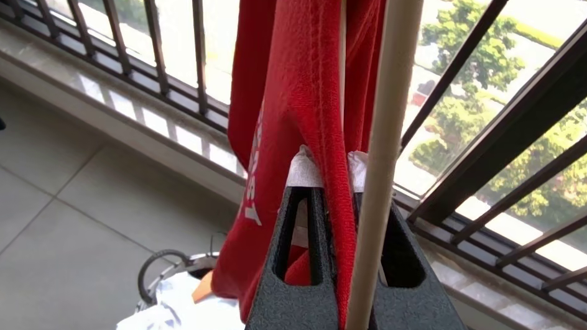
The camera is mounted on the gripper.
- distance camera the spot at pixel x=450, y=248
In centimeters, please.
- 99.7 cm.
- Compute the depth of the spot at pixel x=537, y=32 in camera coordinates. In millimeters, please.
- 595 mm.
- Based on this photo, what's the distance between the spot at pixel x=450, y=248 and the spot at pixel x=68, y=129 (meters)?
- 1.335 m.
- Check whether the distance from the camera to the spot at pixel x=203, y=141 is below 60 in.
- Yes.
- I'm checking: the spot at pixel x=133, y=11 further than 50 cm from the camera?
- Yes.
